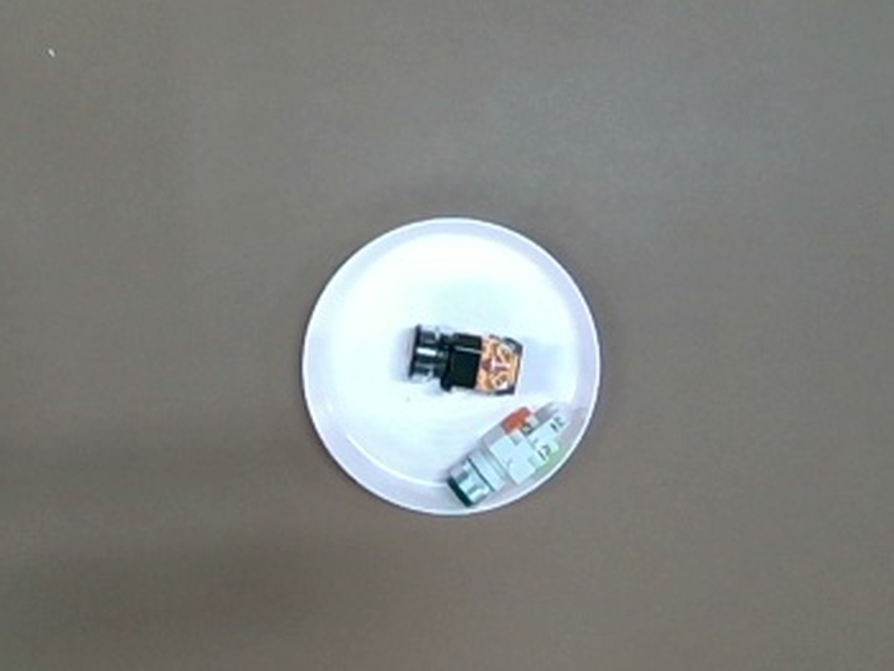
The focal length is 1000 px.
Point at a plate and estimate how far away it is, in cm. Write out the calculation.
Location: (464, 275)
Endpoints: (303, 366), (598, 366)
Span in the image = 598 - 303 = 295 px
True span ≈ 18.5 cm
Depth = focal length · true span / span in the image = 1000 · 18.5 / 295 = 62.7 cm
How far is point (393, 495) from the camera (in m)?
0.625
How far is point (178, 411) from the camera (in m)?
0.636
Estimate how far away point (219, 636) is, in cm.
64.6
